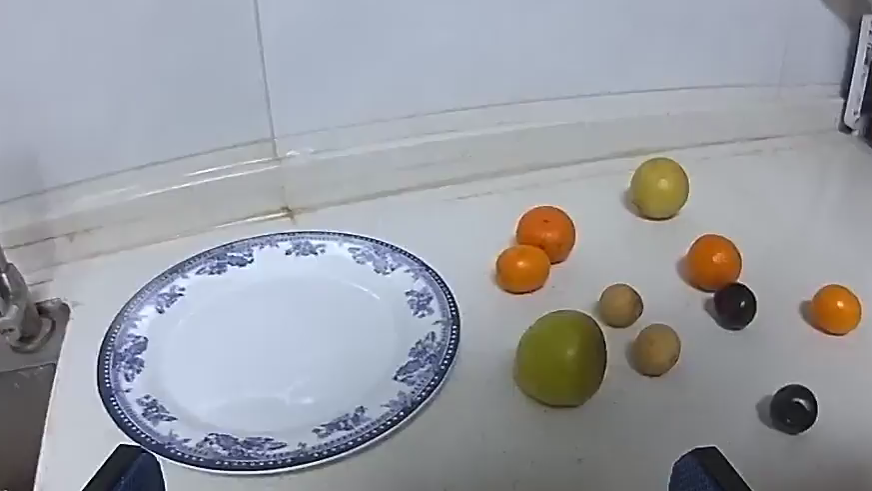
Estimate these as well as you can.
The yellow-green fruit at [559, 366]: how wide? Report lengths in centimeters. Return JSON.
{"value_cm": 4.7}

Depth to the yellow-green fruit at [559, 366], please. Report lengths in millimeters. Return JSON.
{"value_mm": 293}

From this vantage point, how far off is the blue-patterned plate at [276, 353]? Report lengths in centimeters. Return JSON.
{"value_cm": 35.3}

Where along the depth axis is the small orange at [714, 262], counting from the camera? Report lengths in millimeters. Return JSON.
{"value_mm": 377}

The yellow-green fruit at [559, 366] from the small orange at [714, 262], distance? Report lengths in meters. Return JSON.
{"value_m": 0.163}

